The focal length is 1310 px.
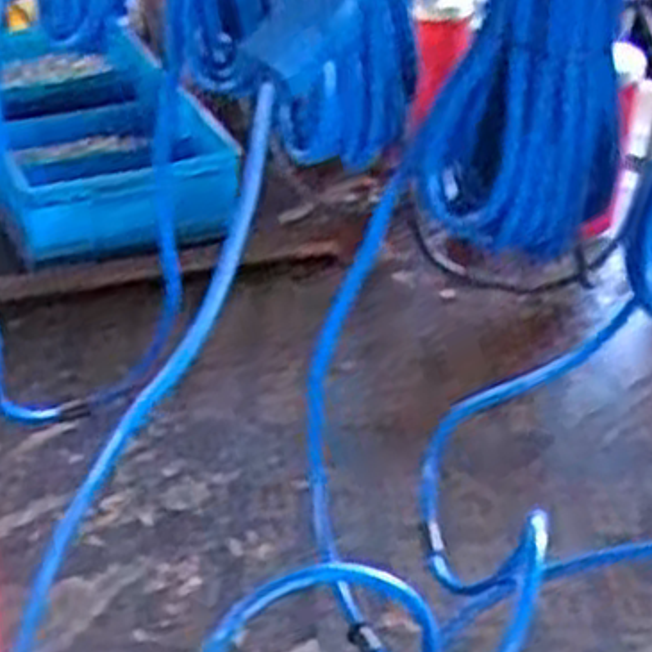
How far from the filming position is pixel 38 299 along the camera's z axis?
3.380 feet

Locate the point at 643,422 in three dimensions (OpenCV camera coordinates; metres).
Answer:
(0.234, 0.071, 0.972)

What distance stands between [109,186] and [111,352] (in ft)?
0.447

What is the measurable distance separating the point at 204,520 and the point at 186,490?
0.031 m

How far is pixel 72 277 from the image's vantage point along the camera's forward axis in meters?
1.046

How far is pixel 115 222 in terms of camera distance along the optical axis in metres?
1.064

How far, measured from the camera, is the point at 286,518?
0.857 meters

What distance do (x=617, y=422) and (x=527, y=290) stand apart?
160mm

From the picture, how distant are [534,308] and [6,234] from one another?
0.433 metres

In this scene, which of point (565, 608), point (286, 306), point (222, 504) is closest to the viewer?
point (565, 608)

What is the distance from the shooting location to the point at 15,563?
83.9cm

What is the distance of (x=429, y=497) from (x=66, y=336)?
404 mm

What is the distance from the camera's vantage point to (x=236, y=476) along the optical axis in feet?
2.958

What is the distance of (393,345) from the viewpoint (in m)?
1.030

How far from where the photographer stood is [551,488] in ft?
2.974

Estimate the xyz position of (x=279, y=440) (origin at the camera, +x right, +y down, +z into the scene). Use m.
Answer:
(-0.033, 0.080, 0.918)

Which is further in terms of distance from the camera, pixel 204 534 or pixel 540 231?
pixel 540 231

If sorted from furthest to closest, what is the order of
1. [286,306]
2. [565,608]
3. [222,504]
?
[286,306]
[222,504]
[565,608]

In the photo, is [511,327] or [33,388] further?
[511,327]

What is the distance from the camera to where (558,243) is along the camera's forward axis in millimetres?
1052

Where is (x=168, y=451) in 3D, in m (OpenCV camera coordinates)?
(-0.110, 0.087, 0.916)

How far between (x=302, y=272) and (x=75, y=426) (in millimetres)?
249

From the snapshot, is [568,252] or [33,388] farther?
[568,252]
